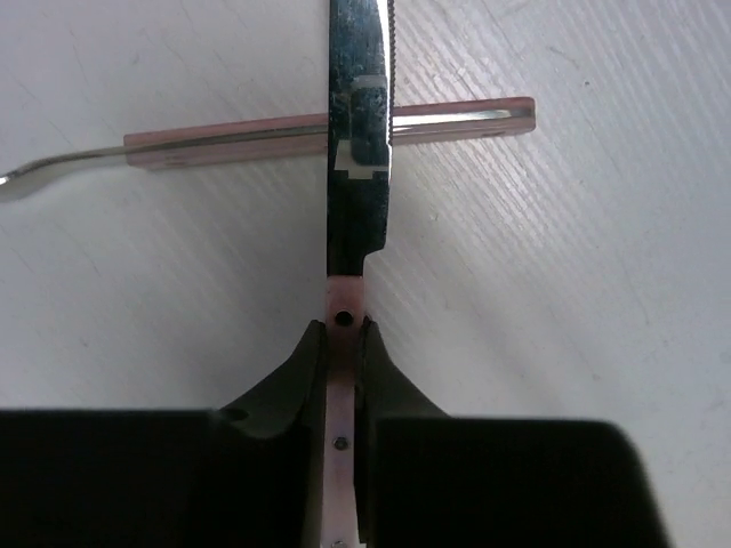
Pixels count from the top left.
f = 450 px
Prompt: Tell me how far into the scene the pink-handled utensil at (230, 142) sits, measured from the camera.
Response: 13.5cm

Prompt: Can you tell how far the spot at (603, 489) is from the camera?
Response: 3.1cm

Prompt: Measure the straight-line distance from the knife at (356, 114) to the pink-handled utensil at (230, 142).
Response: 4.1cm

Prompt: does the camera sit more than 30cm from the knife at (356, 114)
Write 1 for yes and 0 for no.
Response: 0

